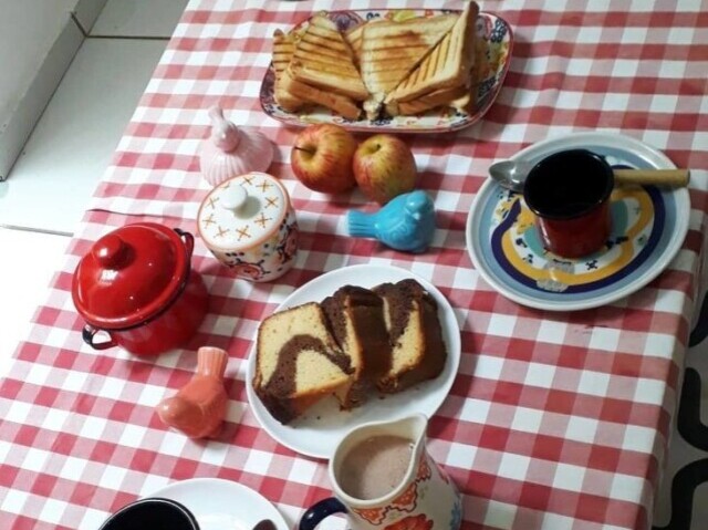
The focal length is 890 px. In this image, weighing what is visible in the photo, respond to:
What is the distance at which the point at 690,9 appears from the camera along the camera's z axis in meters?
1.11

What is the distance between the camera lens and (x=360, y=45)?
1.19 m

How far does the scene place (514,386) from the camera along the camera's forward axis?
91cm

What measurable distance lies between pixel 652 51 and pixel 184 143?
0.63m

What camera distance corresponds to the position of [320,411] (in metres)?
0.95

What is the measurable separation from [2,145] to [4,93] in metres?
0.11

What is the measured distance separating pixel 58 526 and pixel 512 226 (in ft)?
1.97

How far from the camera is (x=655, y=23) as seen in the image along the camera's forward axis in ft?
3.65

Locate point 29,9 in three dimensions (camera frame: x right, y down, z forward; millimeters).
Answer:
(-656, -517, 1803)

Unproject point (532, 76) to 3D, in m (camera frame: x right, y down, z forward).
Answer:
(0.23, -0.24, 1.13)

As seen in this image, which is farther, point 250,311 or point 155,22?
point 155,22

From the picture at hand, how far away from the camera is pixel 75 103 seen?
71.9 inches

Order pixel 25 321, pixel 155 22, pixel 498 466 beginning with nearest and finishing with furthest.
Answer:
pixel 498 466 < pixel 25 321 < pixel 155 22

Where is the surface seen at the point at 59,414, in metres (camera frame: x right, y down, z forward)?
(-0.35, 0.18, 1.05)

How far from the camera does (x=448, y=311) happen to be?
962mm

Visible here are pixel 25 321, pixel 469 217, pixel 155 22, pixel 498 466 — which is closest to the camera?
pixel 498 466

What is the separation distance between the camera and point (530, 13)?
118cm

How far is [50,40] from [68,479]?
1.15 metres

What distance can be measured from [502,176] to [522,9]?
0.98 ft

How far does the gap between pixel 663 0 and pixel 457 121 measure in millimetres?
311

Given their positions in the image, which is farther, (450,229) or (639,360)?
(450,229)

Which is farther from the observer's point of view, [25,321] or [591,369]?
[25,321]

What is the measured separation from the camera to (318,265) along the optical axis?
1.07 m
